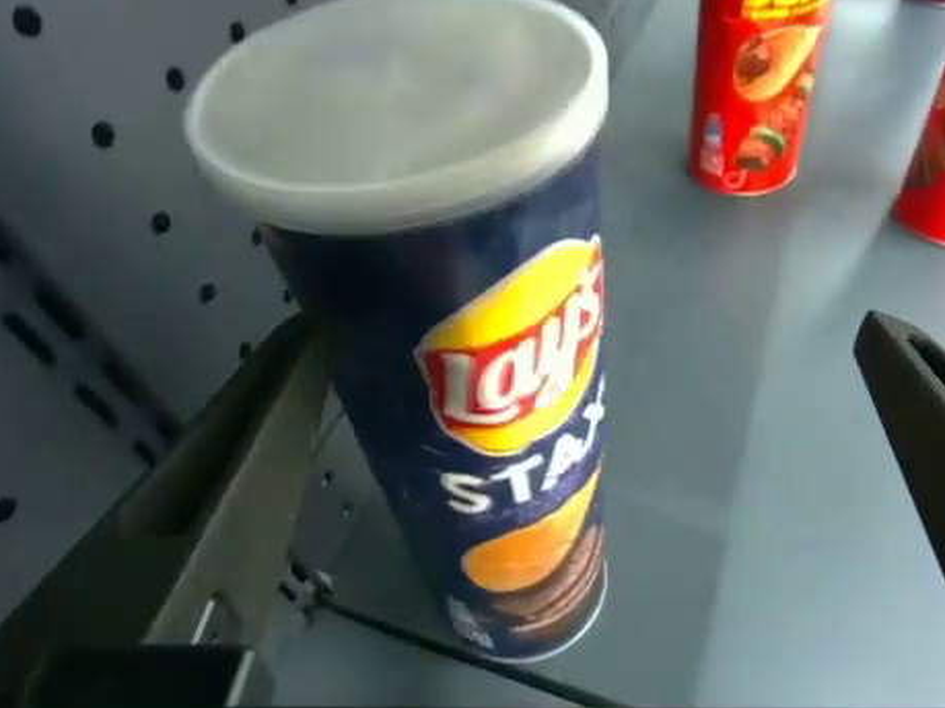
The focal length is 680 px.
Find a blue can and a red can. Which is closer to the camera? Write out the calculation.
Blue can: at (431, 219), depth ≈ 9.8 cm
Red can: at (764, 17), depth ≈ 33.1 cm
Compare the depths: 9.8 < 33.1
Answer: blue can
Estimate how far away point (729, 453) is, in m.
0.307
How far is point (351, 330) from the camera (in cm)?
11.8
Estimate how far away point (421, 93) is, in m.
0.109
